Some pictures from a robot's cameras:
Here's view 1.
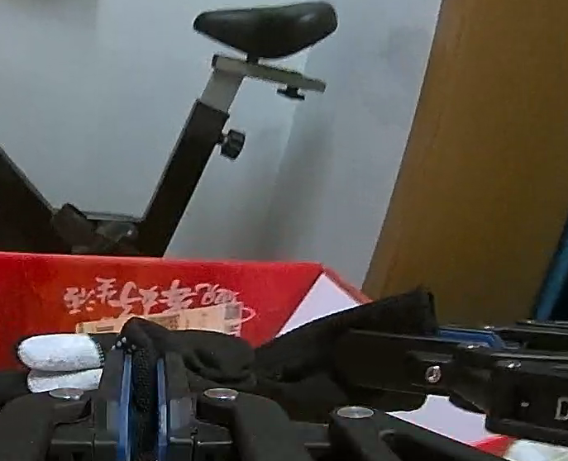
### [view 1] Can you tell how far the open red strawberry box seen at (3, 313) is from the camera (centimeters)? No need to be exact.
38 centimeters.

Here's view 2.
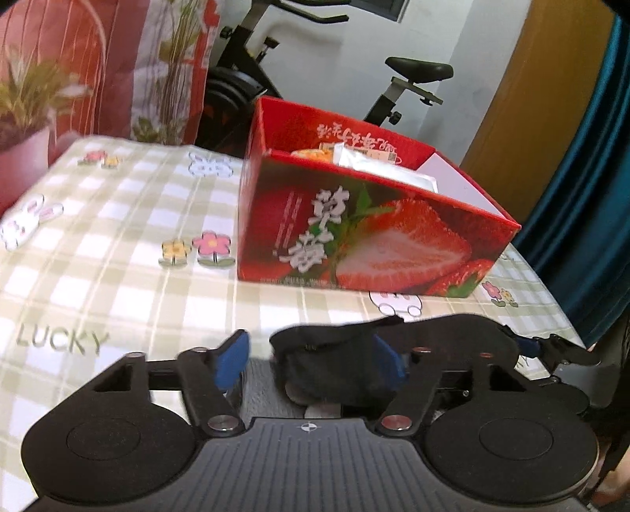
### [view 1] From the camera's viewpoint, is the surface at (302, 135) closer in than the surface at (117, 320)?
No.

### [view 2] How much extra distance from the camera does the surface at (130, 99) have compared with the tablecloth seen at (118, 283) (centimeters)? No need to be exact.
28 centimeters.

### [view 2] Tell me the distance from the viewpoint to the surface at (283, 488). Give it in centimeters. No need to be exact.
4 centimeters.

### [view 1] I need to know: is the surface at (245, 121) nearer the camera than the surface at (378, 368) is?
No.

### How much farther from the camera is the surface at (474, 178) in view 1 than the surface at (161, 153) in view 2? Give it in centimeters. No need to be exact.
44 centimeters.

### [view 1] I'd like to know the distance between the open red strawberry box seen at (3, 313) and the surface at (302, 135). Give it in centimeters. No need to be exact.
104 centimeters.

